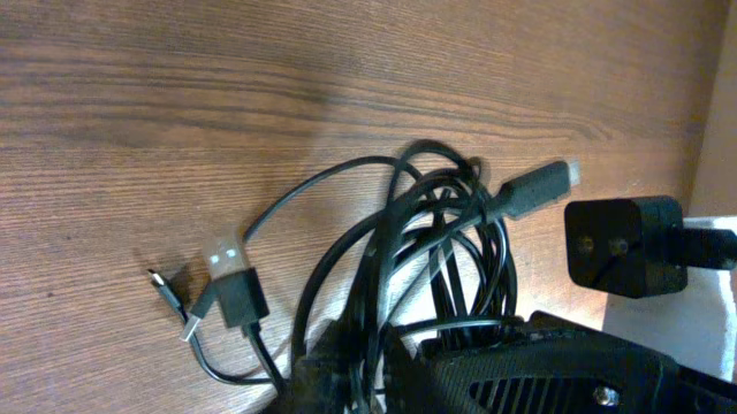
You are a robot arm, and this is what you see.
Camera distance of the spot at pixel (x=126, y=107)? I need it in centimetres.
16.9
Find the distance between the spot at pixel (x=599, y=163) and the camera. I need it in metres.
0.448
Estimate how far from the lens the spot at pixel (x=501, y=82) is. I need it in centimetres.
31.7
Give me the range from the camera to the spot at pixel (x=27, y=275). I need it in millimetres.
160
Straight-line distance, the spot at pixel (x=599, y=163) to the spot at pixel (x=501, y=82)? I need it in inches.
8.6
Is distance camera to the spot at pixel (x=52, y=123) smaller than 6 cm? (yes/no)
No.
